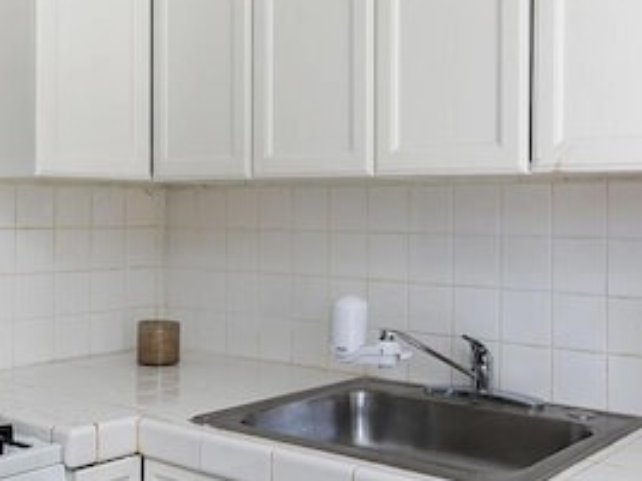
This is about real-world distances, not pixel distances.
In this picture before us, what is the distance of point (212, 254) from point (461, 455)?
946 millimetres

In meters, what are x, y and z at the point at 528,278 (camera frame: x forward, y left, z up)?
(2.01, -0.46, -0.08)

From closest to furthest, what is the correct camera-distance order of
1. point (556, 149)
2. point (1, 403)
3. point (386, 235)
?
point (556, 149)
point (1, 403)
point (386, 235)

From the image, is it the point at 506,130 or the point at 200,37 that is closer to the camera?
the point at 506,130

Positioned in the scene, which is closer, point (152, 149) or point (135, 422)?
point (135, 422)

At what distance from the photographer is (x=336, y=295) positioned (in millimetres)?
2309

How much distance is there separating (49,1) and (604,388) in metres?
1.46

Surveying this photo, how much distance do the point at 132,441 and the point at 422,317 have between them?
748 mm

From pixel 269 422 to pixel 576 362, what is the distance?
26.0 inches

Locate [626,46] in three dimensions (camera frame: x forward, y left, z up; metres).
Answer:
(1.50, -0.51, 0.32)

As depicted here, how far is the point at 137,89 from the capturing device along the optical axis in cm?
218

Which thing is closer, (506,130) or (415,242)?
(506,130)

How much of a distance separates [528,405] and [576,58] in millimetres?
765

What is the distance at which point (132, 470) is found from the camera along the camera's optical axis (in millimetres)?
1788

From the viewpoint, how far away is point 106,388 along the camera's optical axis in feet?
6.73

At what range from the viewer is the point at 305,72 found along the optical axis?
1.92 meters

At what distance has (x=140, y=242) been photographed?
2615 millimetres

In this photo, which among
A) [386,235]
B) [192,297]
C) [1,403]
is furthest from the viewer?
[192,297]

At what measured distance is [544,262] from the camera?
6.51ft

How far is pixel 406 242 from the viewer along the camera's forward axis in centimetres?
219

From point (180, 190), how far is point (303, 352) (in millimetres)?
640

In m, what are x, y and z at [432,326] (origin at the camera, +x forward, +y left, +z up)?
(2.15, -0.26, -0.20)

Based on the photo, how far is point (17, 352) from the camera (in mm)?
2292
